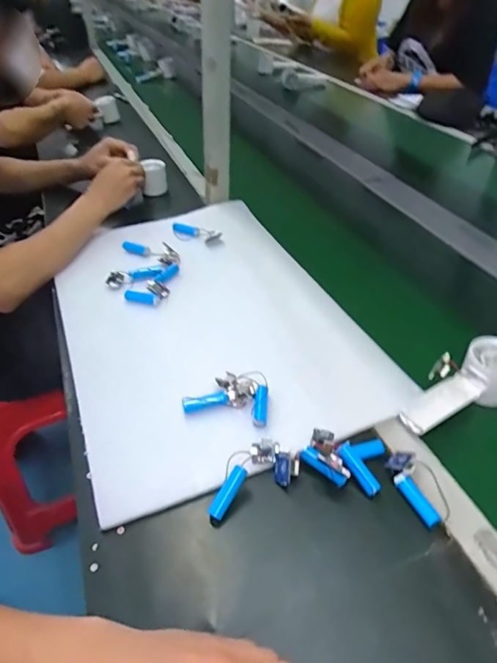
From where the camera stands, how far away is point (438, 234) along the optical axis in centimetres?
88.6

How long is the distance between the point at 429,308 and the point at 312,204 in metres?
0.41

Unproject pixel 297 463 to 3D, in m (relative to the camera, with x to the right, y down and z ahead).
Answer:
(0.048, 0.128, 0.448)

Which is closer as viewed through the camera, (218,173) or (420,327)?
(218,173)

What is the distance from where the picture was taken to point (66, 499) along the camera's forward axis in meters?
1.11

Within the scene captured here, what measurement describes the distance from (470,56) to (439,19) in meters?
0.18

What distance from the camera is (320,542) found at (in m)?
0.41

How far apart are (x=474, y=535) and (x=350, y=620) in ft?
0.44

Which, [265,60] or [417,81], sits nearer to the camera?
[417,81]

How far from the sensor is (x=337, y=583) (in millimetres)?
385

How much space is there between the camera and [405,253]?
1079 mm

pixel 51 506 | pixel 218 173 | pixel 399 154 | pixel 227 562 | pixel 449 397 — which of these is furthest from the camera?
pixel 399 154

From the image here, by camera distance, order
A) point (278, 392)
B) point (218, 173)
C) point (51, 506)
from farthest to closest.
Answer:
point (51, 506) > point (218, 173) > point (278, 392)

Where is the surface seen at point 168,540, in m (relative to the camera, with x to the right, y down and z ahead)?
(-0.071, 0.187, 0.411)

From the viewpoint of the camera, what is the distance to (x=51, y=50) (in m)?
2.36

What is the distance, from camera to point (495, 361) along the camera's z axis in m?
0.52

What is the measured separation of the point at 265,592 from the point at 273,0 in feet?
8.90

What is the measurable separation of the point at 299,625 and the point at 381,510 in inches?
4.77

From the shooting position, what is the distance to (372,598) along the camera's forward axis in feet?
1.23

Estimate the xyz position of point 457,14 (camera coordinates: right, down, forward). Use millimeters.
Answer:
(693, -1053, 1533)

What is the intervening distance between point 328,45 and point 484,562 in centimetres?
254.1

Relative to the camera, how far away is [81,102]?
137.3 cm

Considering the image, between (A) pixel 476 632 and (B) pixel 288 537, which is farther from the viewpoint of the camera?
(B) pixel 288 537
